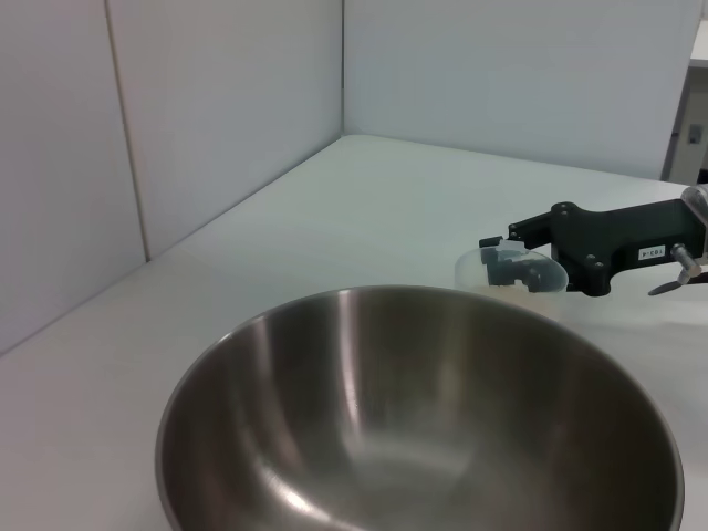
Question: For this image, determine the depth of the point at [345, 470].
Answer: Depth: 384 mm.

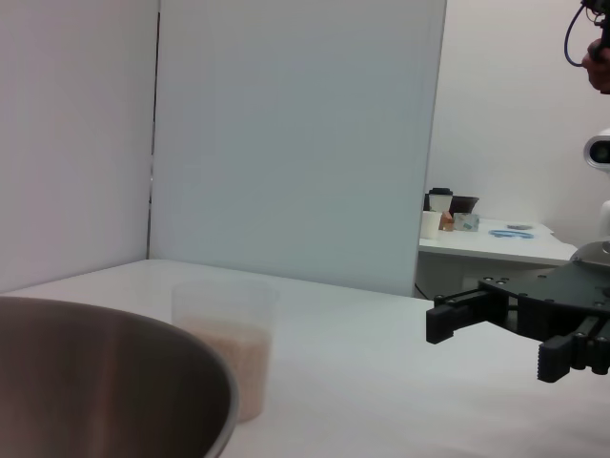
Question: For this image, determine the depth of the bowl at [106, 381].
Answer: Depth: 326 mm.

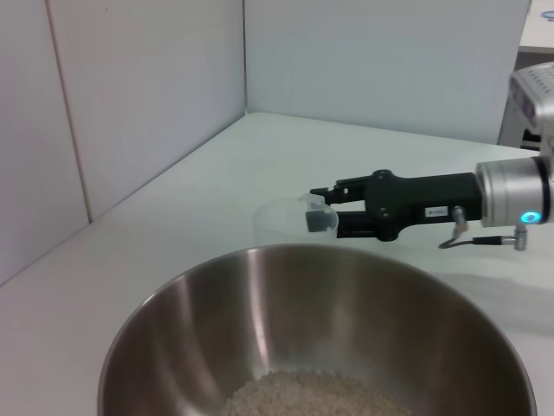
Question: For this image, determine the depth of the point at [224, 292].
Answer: Depth: 372 mm.

